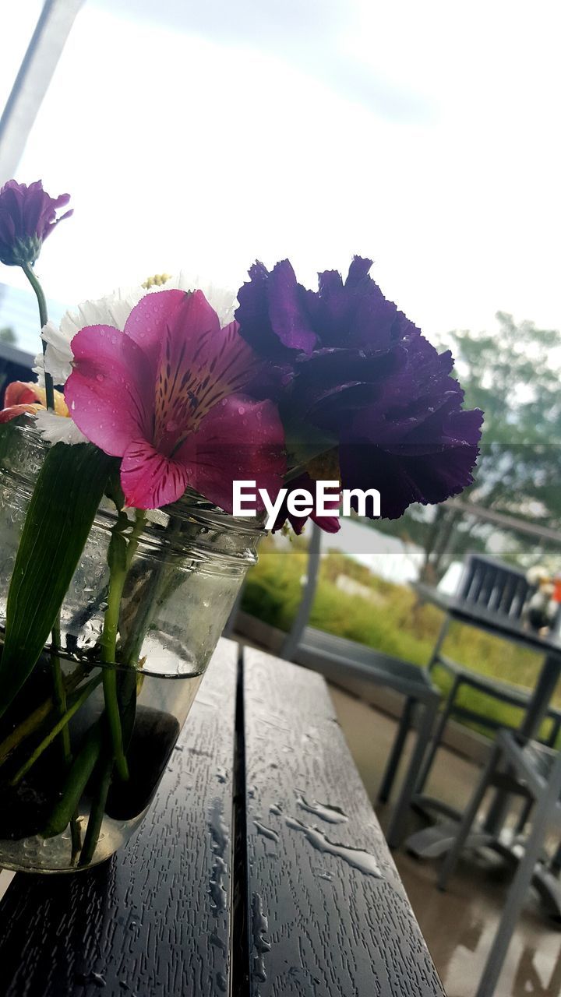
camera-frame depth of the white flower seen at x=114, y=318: 30.5 cm
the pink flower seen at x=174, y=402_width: 5.4 cm
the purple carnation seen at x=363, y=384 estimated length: 7.0 cm
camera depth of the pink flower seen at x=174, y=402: 29.7 cm
